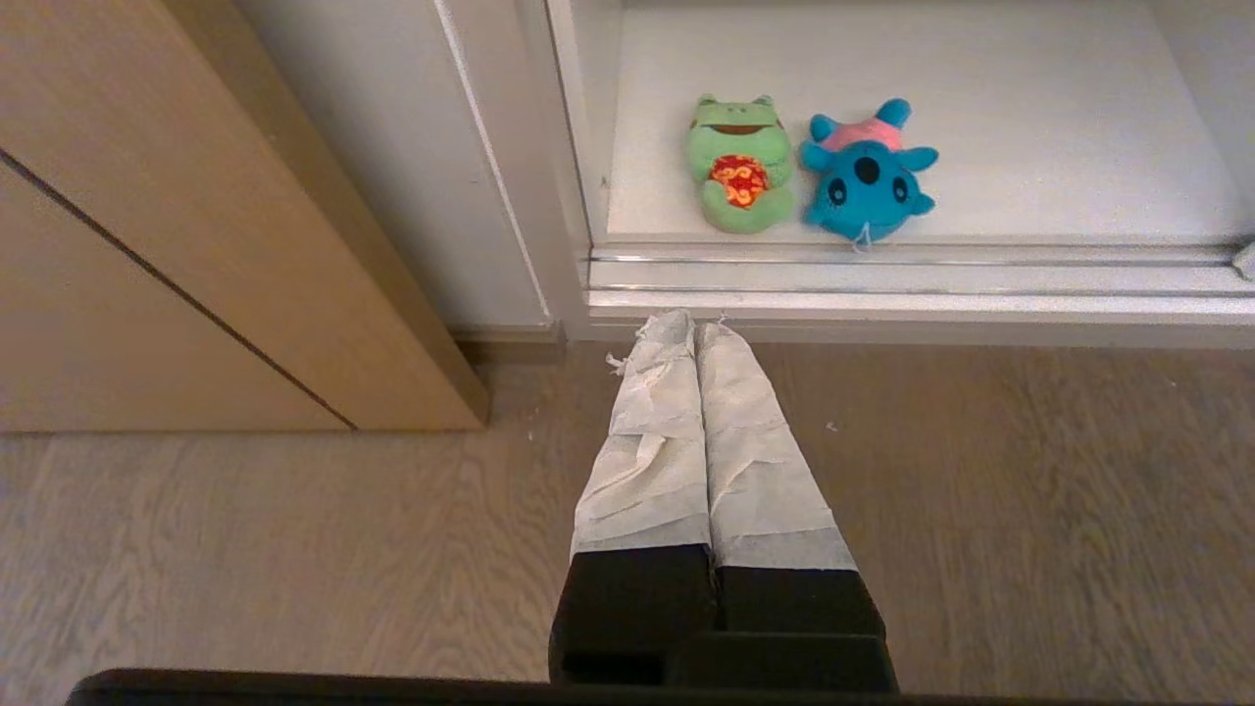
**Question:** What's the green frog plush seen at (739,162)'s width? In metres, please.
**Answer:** Approx. 0.127 m

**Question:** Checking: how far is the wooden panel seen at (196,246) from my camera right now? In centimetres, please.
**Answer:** Approx. 42.1 cm

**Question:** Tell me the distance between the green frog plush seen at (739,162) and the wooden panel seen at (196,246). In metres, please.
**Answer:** Approx. 0.554 m

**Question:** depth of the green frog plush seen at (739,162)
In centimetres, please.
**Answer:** Approx. 74.6 cm

